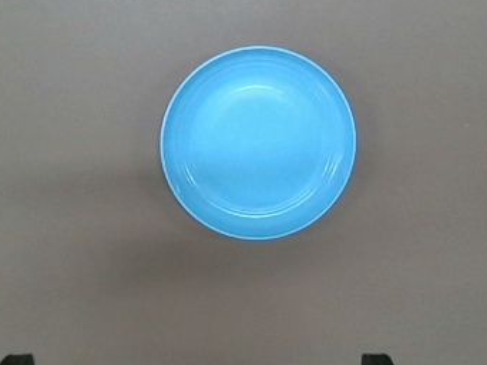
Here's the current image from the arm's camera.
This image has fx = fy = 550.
Looking at the blue plate, how wide is it? Reply in plain English.
My estimate is 19.5 centimeters.
From the camera, how far is the blue plate? Reply in plain English.
57.1 centimeters, roughly.
